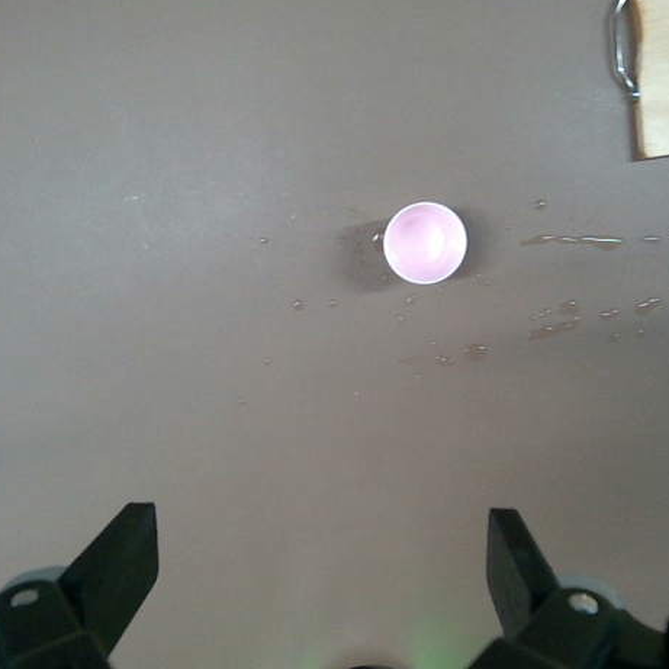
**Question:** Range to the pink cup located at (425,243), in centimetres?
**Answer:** It's about 59.5 centimetres away.

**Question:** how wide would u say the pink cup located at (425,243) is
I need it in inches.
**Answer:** It's about 3.4 inches across.

